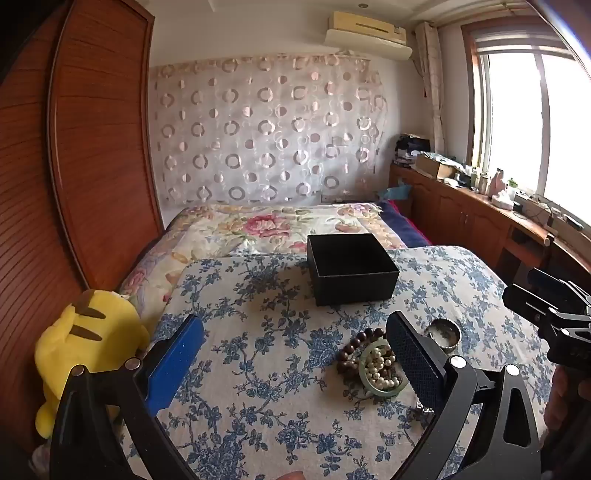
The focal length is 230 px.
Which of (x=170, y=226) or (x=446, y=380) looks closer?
(x=446, y=380)

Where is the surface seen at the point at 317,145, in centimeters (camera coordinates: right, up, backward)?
(21.3, 101.2, -200.8)

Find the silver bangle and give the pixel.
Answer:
[443, 334]

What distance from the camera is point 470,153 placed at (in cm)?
144.6

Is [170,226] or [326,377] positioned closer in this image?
[326,377]

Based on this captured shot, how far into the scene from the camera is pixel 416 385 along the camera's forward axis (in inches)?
2.72

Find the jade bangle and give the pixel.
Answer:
(380,373)

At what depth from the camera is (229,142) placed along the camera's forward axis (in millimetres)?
1886

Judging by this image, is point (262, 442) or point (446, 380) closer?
point (446, 380)

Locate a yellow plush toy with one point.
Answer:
(85,347)

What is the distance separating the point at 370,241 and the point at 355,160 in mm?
1951

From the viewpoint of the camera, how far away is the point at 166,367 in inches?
2.66

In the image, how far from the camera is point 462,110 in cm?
134.9

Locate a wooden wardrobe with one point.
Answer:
[99, 147]

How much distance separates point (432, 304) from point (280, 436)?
0.308 meters

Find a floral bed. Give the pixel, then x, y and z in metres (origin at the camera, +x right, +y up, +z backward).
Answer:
(258,225), at (-0.212, 0.149, -1.301)

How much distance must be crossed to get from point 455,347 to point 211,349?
342 mm

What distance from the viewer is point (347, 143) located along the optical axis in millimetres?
2006

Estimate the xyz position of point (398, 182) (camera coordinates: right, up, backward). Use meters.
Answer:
(1.052, 0.700, -2.077)

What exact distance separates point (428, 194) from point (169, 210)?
2488 mm

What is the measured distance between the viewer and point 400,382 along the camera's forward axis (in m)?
0.214

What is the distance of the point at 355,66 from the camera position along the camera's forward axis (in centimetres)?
160.4
